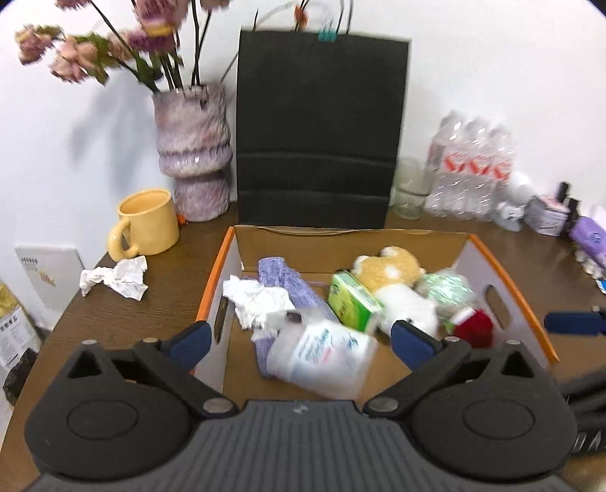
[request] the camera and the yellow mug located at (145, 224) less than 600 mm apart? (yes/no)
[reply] yes
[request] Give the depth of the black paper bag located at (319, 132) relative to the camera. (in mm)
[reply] The depth is 402 mm.
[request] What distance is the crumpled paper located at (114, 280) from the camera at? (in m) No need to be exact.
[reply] 0.34 m or so.
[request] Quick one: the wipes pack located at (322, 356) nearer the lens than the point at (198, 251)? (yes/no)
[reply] yes
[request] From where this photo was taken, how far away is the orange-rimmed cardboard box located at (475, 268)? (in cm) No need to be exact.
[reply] Roughly 34 cm from the viewpoint.
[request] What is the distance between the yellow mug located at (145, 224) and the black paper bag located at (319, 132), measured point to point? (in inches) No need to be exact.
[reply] Straight line: 12 in.
